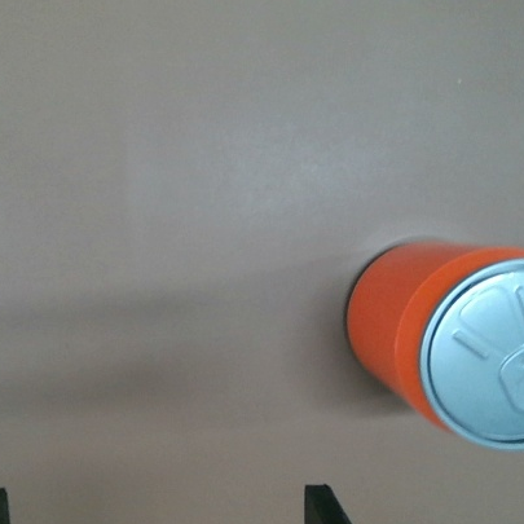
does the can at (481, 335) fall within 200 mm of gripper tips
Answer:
no
